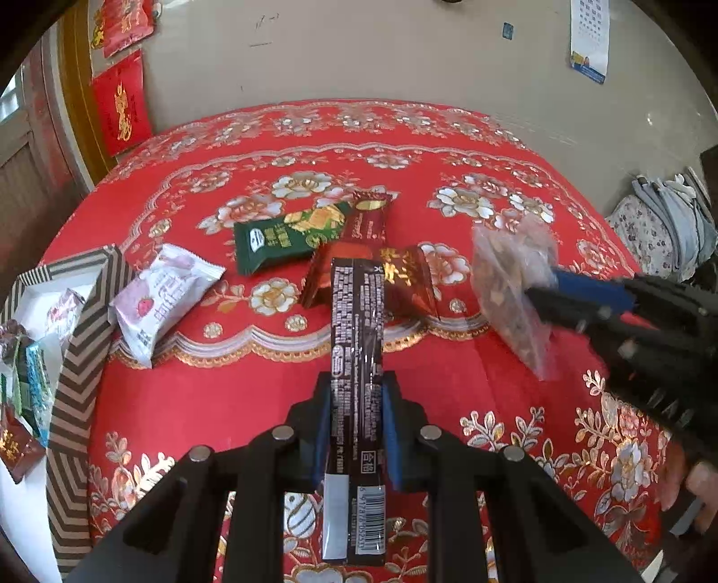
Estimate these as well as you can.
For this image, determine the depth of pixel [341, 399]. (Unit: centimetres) The distance between the camera and pixel [341, 399] comes out to 11 cm.
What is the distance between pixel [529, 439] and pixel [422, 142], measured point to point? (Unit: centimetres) The distance from pixel [529, 439] to pixel [422, 142] is 37 cm.
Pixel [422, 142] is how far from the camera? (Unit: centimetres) The image puts pixel [422, 142] at a depth of 33 cm.
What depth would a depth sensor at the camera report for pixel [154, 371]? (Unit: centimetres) Pixel [154, 371] has a depth from the camera of 13 cm.
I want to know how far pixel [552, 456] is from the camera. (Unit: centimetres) The distance between the lens and pixel [552, 456] is 11 cm.
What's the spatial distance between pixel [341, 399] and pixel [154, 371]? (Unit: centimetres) Pixel [341, 399] and pixel [154, 371] sit about 12 cm from each other.
